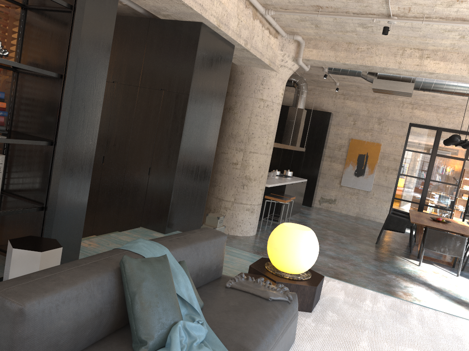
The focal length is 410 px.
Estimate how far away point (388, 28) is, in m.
5.152
